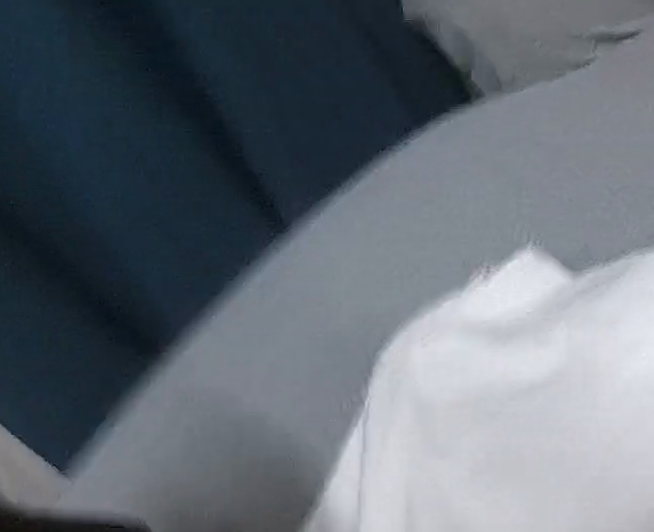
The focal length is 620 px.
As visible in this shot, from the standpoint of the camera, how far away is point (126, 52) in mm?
445

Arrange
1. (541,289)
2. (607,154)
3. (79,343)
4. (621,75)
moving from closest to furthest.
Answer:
(541,289), (607,154), (621,75), (79,343)

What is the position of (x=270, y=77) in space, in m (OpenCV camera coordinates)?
(-0.048, -0.154, 0.487)

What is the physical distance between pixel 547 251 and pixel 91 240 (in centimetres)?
34.9

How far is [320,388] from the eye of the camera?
0.265 m

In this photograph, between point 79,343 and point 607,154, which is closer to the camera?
point 607,154

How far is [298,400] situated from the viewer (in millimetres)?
267

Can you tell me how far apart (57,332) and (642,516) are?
45.6 cm

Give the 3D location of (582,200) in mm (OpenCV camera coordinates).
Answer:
(117, -36, 278)

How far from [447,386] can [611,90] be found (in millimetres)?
278

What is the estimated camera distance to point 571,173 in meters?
0.302

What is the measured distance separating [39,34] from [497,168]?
0.345 m

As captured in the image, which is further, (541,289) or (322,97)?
(322,97)

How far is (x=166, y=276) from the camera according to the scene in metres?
0.481

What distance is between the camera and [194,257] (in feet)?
1.596

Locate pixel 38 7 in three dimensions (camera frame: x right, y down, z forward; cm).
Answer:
(-22.0, -21.1, 41.2)

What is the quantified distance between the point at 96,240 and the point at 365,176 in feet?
0.690

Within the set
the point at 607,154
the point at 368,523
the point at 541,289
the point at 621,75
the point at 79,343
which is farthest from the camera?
the point at 79,343

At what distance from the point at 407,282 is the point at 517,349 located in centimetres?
11.2

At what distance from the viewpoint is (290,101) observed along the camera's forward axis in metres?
0.496

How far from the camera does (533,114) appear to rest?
388mm

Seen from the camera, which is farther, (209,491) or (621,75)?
(621,75)

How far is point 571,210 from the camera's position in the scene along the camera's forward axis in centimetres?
27.6
